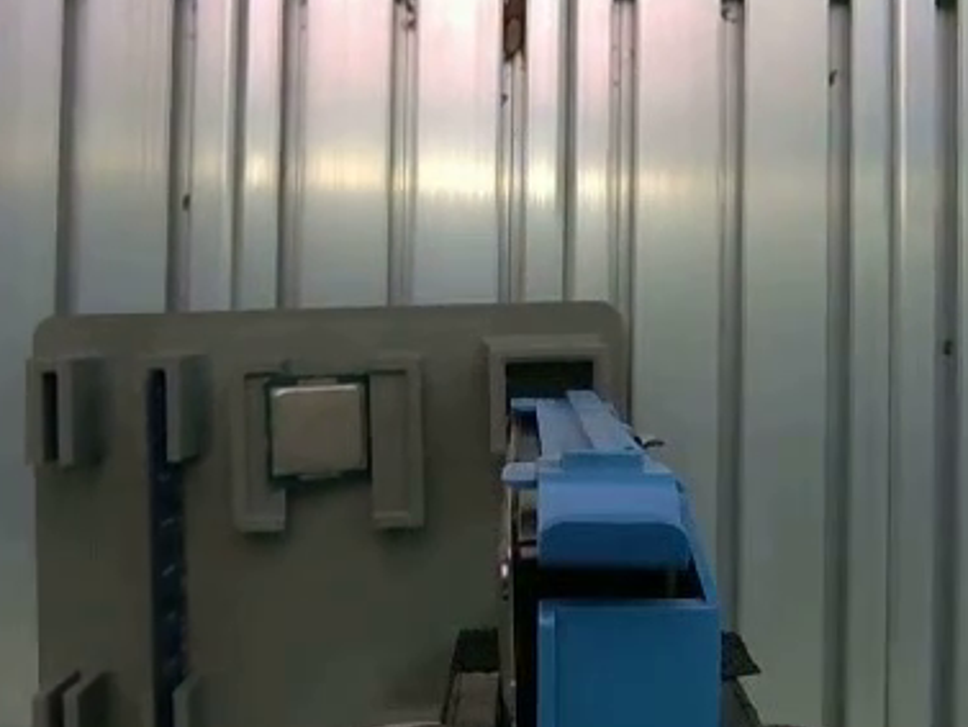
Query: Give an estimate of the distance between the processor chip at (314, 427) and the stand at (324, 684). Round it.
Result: Best guess: 9 centimetres.
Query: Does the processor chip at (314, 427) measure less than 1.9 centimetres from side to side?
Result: No
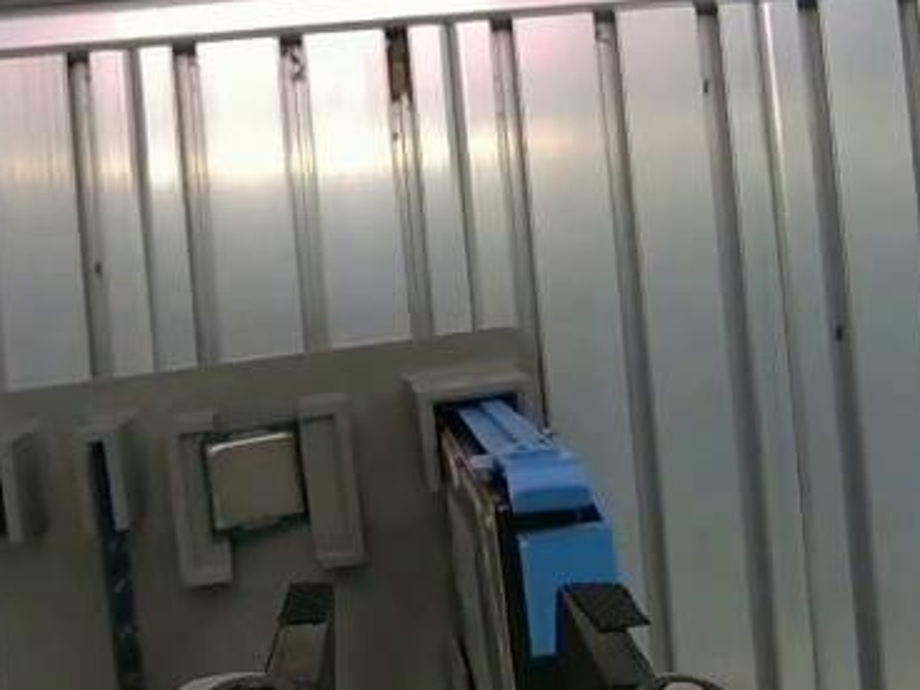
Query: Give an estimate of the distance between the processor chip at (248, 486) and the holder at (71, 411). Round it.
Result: Best guess: 7 centimetres.
